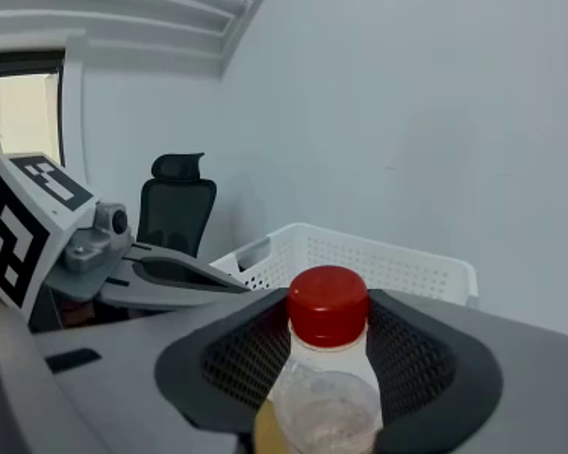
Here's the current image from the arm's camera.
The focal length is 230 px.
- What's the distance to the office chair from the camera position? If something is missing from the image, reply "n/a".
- 1202 mm.
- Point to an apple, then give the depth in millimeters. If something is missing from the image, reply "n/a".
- n/a
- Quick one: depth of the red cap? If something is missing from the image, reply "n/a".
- 93 mm.
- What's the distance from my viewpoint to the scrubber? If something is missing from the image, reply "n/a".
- n/a
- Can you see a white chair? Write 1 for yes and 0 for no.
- 0
